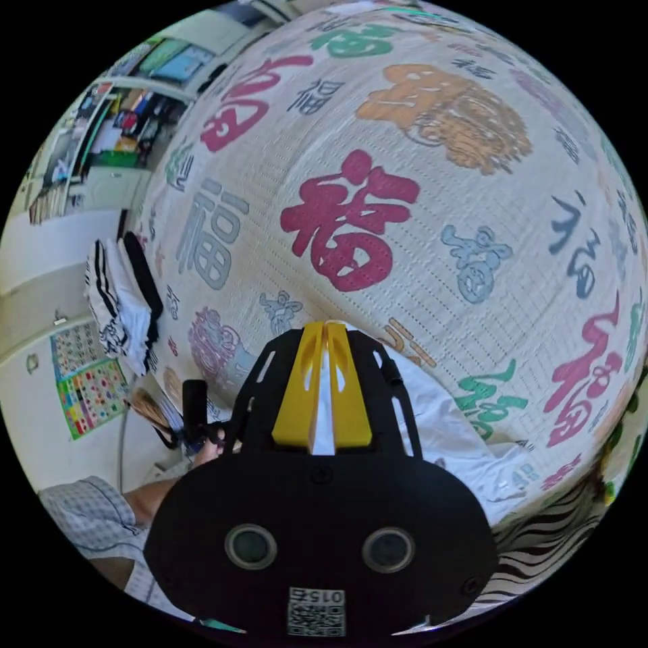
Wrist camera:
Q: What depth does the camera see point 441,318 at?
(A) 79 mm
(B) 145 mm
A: (B) 145 mm
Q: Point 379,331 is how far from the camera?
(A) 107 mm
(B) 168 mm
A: (B) 168 mm
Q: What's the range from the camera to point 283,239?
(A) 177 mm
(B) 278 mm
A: (A) 177 mm
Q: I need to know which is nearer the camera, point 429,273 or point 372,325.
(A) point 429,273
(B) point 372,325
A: (A) point 429,273
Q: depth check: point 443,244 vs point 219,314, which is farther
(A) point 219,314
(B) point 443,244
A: (A) point 219,314
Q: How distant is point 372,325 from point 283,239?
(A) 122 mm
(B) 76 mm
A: (A) 122 mm
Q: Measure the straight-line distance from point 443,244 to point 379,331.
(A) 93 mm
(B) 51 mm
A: (A) 93 mm
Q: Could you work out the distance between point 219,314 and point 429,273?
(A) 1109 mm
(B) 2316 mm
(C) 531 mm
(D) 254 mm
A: (D) 254 mm
